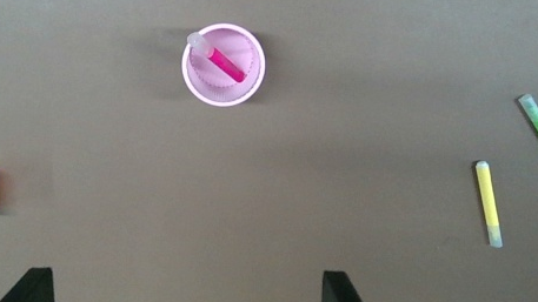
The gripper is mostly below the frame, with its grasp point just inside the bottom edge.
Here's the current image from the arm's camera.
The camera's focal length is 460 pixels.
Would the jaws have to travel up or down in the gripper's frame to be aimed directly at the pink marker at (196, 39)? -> up
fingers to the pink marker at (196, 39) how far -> approx. 348 millimetres
